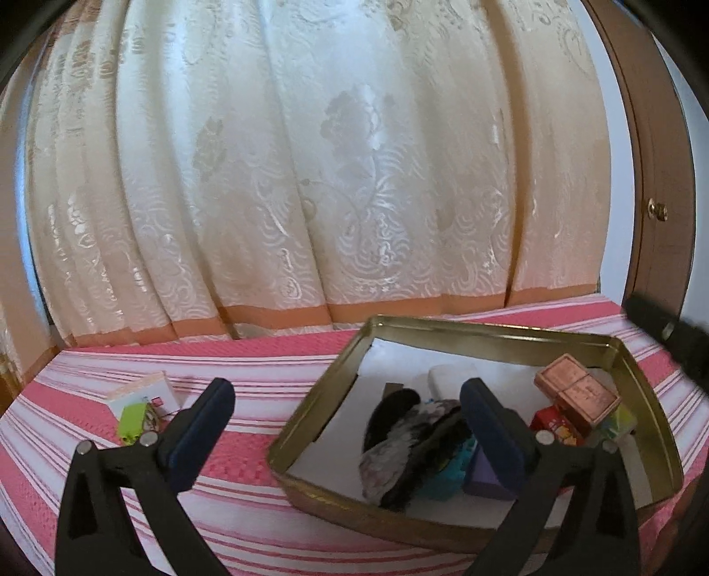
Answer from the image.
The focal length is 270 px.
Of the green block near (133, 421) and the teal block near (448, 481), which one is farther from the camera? green block
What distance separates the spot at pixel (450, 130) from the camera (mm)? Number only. 273
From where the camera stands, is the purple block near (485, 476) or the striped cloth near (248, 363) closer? purple block
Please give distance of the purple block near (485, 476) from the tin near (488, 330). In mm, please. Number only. 148
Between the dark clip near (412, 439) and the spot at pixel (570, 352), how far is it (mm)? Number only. 219
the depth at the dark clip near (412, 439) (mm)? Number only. 122
